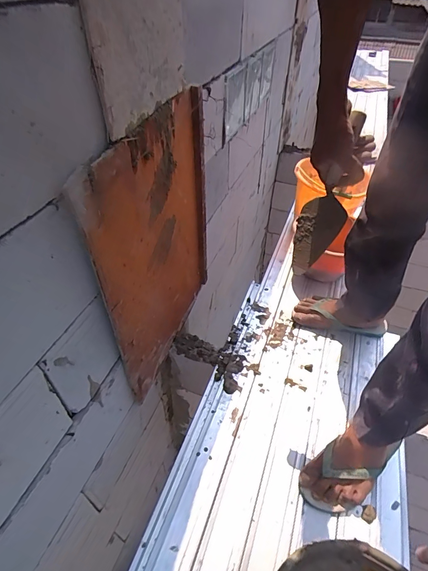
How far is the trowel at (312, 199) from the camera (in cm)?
60.8
